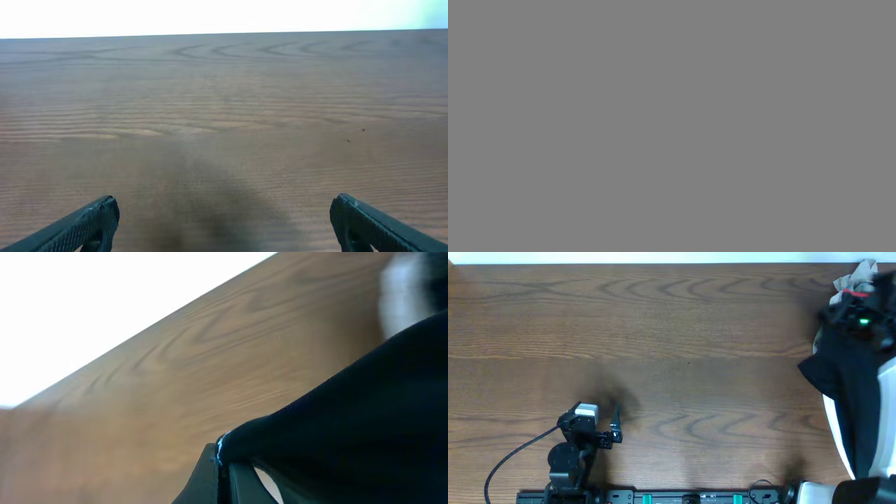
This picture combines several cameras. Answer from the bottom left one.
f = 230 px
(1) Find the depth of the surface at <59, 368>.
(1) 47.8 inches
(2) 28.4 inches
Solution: 2
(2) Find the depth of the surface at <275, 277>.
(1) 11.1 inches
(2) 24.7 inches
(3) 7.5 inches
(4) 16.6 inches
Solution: 4
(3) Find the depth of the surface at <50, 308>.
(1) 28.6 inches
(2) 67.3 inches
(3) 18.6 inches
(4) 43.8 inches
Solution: 3
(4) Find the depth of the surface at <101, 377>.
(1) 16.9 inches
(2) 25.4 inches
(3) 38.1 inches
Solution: 2
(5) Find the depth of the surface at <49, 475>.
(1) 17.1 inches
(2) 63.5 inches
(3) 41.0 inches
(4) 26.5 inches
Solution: 4
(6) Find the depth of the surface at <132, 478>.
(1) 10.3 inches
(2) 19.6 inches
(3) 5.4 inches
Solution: 2
